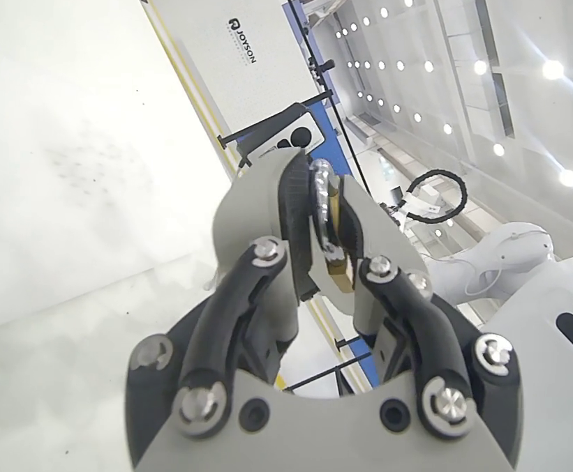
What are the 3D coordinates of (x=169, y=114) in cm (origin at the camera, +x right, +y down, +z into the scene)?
(-19.6, -20.1, 55.6)

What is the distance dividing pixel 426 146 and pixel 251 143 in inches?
288.24

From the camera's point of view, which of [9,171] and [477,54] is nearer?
[9,171]

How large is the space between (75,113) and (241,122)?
3.099 m

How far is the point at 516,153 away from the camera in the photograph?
4.594m

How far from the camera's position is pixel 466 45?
14.396 feet

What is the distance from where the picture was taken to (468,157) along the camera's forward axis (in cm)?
571.5

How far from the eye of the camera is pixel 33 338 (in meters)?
0.227

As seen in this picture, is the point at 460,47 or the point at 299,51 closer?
the point at 299,51

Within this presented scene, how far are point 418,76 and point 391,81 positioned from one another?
28.53 inches

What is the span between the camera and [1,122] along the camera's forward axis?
0.245 meters

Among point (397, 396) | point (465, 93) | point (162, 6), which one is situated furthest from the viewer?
point (465, 93)

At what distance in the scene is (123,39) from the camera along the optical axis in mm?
479

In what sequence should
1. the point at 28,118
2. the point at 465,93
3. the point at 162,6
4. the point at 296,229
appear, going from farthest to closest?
the point at 465,93 > the point at 162,6 > the point at 28,118 > the point at 296,229

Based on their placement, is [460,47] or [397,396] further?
[460,47]

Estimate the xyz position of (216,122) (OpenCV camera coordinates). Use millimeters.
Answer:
(-696, -1123, 3281)

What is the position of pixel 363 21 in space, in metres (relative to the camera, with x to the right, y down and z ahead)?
(1.512, -4.319, 6.040)

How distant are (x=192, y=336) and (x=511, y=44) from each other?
5.298 m

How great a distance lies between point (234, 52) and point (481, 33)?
142.86 inches

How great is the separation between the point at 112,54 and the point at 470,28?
549.9 cm

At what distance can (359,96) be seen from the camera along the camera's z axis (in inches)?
260.72

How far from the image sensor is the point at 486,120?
4.836m

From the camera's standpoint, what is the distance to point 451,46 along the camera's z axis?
466.3 centimetres
